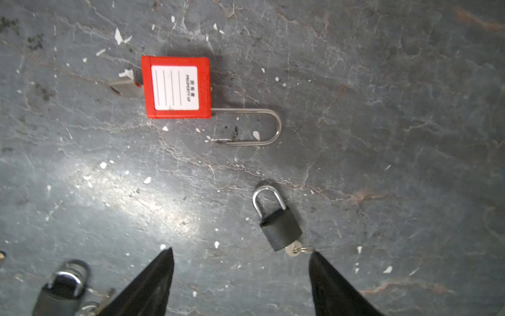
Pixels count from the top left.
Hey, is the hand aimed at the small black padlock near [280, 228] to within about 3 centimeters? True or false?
false
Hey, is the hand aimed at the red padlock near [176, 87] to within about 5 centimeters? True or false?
false
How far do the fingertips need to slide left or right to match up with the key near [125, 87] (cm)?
8.3 centimeters left
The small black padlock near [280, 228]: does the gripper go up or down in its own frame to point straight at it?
down
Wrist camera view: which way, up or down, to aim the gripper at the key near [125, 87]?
up
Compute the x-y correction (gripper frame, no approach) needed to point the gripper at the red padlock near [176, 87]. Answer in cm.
4.4 centimeters left; 7.3 centimeters up
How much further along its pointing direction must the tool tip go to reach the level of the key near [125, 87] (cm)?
7.8 centimeters
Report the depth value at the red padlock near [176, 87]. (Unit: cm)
12.5 centimeters
